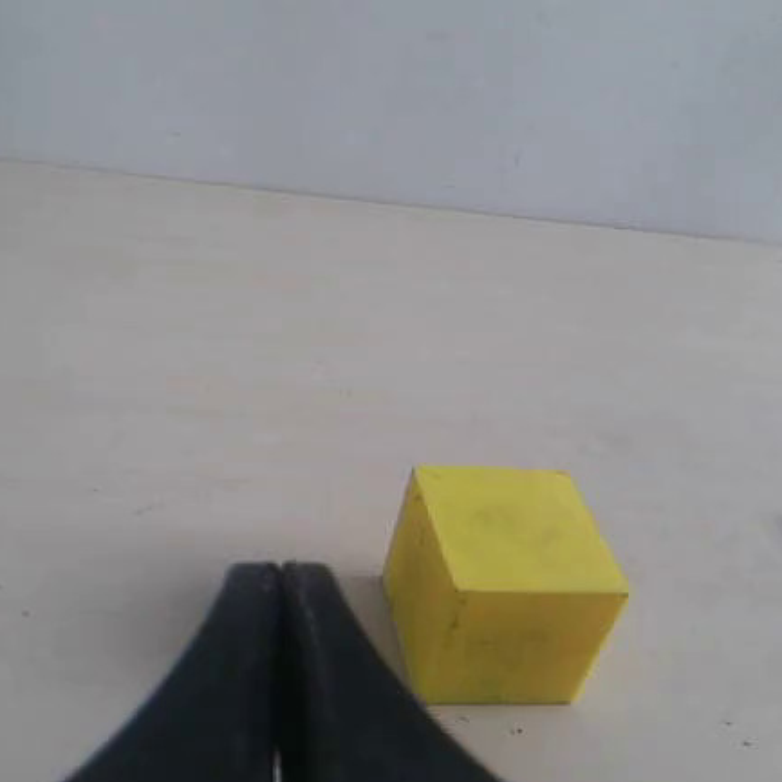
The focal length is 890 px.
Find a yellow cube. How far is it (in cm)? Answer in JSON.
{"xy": [504, 586], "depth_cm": 27.9}
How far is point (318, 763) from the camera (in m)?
0.072
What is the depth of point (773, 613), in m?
0.362
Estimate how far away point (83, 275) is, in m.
0.517
